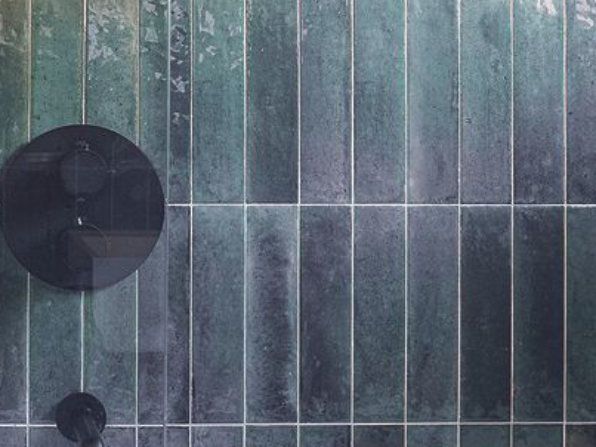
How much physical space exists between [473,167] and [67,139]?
1.01 m

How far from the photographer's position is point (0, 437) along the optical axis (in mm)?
1401

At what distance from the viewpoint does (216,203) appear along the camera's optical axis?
2209 mm

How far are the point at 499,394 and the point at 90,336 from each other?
104 cm

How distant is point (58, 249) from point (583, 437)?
3.94 feet

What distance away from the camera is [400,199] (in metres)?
2.28

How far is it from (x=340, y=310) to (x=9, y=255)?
3.03 feet

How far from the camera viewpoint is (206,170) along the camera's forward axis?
7.24ft

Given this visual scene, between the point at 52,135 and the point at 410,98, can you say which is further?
the point at 410,98

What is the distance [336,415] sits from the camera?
225cm

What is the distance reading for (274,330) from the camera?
2.23 m

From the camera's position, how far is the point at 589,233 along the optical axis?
7.72 ft

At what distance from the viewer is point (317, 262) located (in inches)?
88.4

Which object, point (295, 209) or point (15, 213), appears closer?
point (15, 213)

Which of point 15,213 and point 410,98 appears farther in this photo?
point 410,98

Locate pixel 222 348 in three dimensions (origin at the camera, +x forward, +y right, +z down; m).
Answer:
(2.21, -0.12, 0.19)

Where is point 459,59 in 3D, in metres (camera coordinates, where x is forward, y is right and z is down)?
(2.30, 0.24, -0.25)

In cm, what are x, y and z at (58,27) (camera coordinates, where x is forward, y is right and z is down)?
(145, -24, -20)

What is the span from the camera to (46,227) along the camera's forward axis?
1423 millimetres

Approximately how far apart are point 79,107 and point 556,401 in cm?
118

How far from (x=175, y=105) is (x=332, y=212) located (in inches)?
29.8
